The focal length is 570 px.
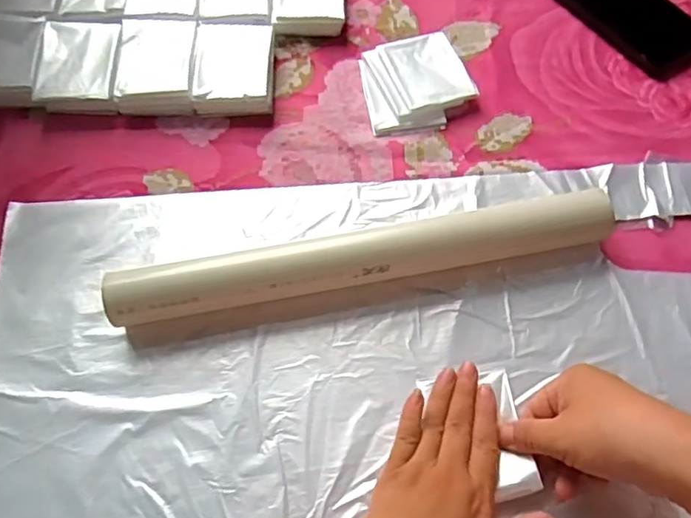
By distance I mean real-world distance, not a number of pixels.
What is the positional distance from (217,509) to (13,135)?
0.359 meters

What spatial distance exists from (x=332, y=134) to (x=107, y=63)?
202 millimetres

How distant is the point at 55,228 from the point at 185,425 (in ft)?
0.615

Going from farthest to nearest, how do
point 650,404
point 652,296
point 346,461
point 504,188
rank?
1. point 504,188
2. point 652,296
3. point 346,461
4. point 650,404

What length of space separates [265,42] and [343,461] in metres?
0.353

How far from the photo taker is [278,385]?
0.391 metres

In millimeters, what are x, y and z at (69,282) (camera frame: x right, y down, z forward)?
(-203, 17, 424)

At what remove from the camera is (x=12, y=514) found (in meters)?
0.358

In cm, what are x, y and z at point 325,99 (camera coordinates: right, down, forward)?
(-1.7, -14.0, 50.0)

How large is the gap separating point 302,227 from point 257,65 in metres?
0.155

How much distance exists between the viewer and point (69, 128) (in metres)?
0.497

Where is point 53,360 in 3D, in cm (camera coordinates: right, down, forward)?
(-20.2, 7.1, 40.2)

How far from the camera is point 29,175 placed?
47.2cm

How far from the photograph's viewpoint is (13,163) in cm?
47.9

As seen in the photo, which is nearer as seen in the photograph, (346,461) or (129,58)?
(346,461)

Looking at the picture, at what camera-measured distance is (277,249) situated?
1.277ft

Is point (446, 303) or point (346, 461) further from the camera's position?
point (446, 303)

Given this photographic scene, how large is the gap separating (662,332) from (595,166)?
13.9cm

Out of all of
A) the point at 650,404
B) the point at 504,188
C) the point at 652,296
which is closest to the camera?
the point at 650,404

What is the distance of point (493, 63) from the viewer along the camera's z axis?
0.511 m

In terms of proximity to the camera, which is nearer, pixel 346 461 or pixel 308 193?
pixel 346 461

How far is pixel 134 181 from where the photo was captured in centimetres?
46.9

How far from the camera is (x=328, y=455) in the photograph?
37.0cm
